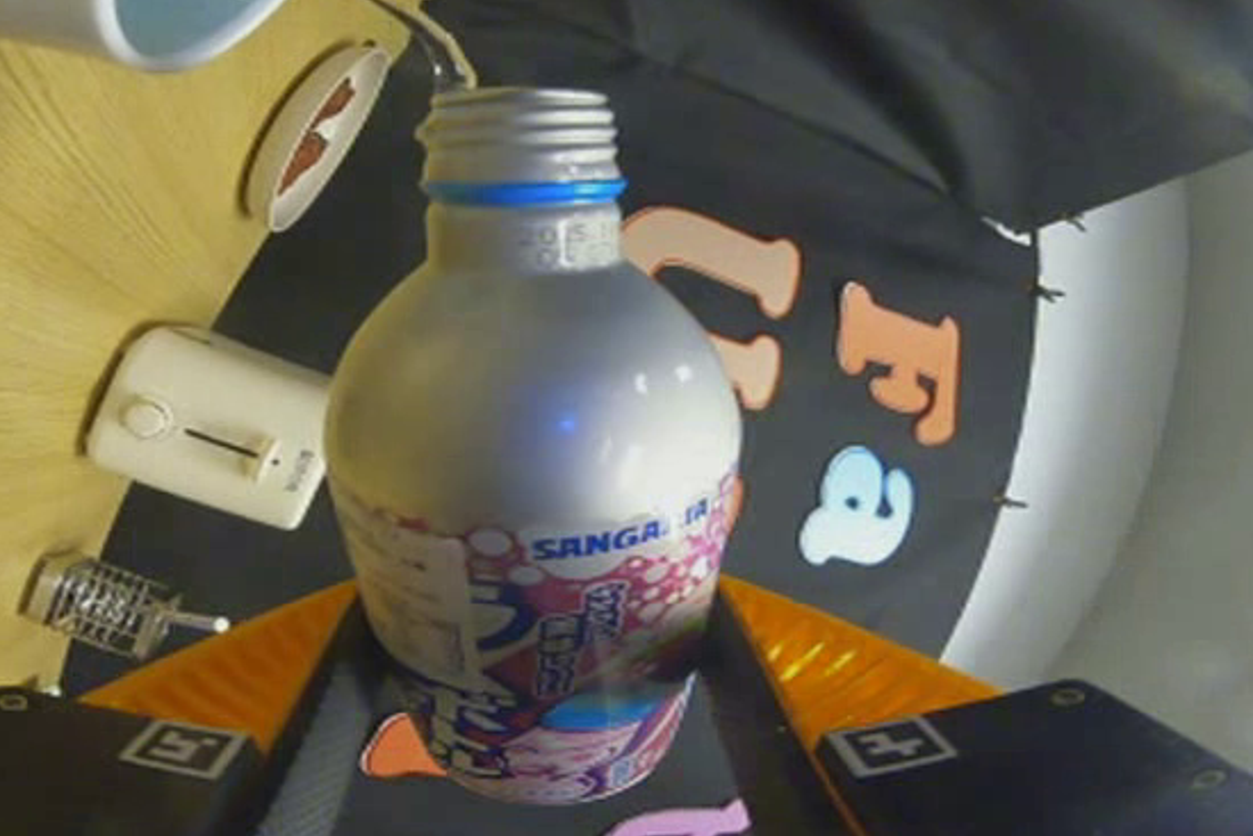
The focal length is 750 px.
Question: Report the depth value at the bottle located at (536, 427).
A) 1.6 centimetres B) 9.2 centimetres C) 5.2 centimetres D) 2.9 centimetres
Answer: B

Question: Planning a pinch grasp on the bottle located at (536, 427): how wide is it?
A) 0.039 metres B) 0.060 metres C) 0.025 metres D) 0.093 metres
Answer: B

